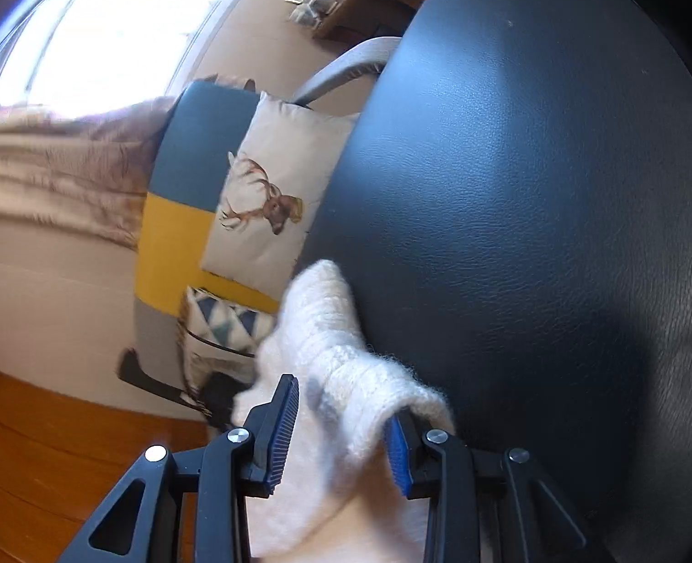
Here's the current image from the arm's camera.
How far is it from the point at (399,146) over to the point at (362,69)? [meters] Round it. Going straight from the point at (399,146) to the point at (362,69) covers 0.29 m.
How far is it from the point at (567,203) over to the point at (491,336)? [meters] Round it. Going straight from the point at (567,203) to the point at (491,336) covers 0.06 m.
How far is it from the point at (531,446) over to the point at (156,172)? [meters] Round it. Going straight from the point at (531,446) to the point at (156,172) covers 0.97 m.
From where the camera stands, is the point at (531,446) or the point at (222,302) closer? In this photo, of the point at (531,446) and the point at (222,302), the one closer to the camera is the point at (531,446).
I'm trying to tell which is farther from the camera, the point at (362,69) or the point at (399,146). In this photo, of the point at (362,69) and the point at (399,146), the more distant one is the point at (362,69).
